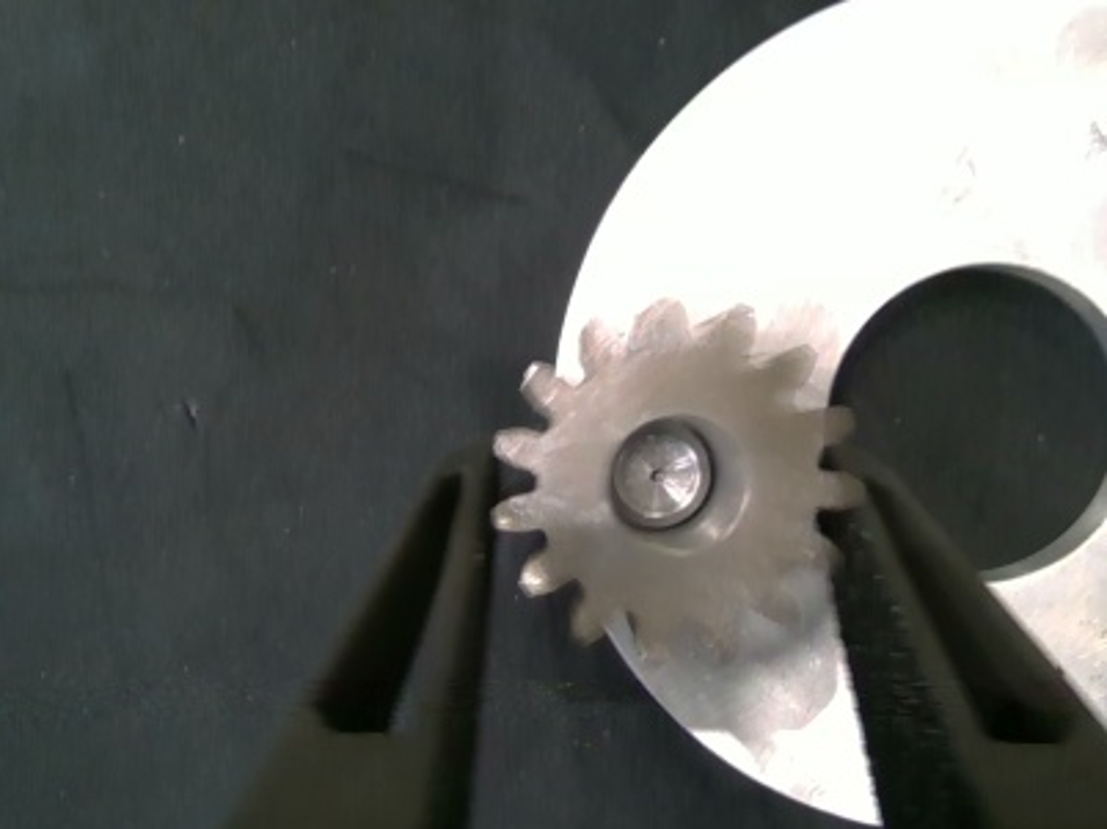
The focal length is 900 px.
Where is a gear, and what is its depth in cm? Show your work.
Position in the image: (673, 497)
Opposite edges: (670, 644), (683, 313)
Apparent size = sqrt((683 - 670)^2 + (644 - 313)^2) = 331 px
Physical size: about 4.1 cm
Distance from the camera = focal length * physical size / apparent size = 900 * 4.1 / 331 = 11.1 cm
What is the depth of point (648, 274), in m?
0.139
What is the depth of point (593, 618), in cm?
11.3
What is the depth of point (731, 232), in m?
0.138
